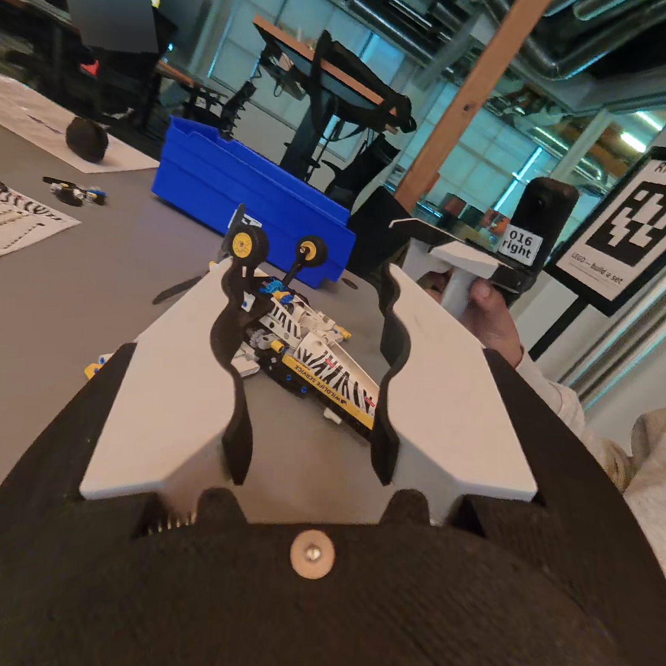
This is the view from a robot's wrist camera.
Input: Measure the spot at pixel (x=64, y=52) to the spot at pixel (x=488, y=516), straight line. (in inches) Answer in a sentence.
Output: The distance separating the spot at pixel (x=64, y=52) and the spot at pixel (x=488, y=516) is roughly 103.6 inches.
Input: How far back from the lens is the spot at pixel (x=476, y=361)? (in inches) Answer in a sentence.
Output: Seen from the camera, the spot at pixel (x=476, y=361) lies at a depth of 3.6 inches.
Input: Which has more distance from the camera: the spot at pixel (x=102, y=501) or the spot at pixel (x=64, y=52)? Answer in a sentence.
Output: Comparing the spot at pixel (x=102, y=501) and the spot at pixel (x=64, y=52), the more distant object is the spot at pixel (x=64, y=52).
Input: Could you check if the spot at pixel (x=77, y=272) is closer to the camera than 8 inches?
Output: no
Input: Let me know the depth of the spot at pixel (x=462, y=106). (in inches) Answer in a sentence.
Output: The distance between the lens and the spot at pixel (x=462, y=106) is 98.2 inches.
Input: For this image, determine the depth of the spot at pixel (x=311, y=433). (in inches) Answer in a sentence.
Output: The range from the camera to the spot at pixel (x=311, y=433) is 11.4 inches.
